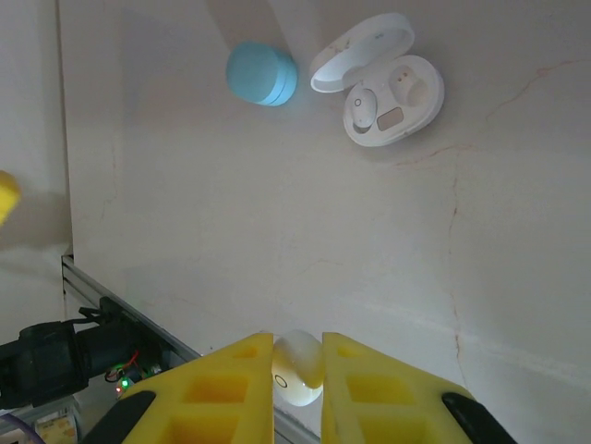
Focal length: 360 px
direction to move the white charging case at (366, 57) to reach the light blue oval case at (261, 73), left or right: left
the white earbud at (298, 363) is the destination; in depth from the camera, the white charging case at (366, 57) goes closer
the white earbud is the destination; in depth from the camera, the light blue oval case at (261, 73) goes closer
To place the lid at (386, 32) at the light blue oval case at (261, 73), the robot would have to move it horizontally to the left in the image.
